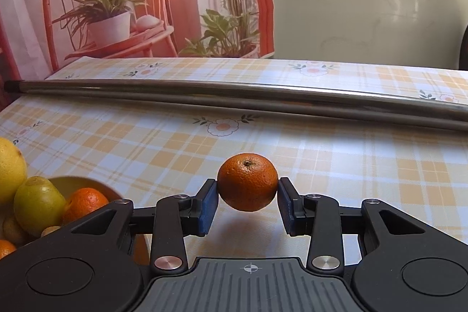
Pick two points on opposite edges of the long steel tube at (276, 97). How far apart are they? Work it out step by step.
Actual size ≈ 2.8 cm
Opposite edges: (275, 112), (278, 84)
Apparent size = √((278 - 275)² + (112 - 84)²) = 28 px
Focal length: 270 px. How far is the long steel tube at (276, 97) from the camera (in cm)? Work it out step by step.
Distance = focal length · actual size / apparent size = 270 · 2.8 / 28 = 27.0 cm
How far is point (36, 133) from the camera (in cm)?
29.6
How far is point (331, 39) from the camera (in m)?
1.262
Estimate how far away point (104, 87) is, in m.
0.340
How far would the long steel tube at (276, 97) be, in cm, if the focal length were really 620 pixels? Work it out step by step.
Distance = focal length · actual size / apparent size = 620 · 2.8 / 28 = 62.0 cm
